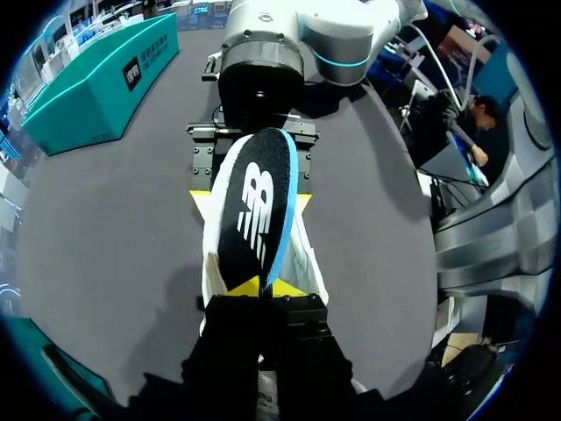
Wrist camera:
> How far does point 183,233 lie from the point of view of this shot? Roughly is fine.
I'd say 20 centimetres.
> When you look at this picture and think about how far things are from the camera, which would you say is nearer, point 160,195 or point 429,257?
Point 160,195.
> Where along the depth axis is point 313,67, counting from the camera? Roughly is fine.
The camera is 40 centimetres from point 313,67.
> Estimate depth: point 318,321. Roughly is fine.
It's about 7 centimetres away.
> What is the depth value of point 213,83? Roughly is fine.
Somewhere near 30 centimetres.
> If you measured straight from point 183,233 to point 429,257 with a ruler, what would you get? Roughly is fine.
Somewhere around 43 centimetres.
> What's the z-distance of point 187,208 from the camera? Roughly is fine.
Somewhere near 21 centimetres.
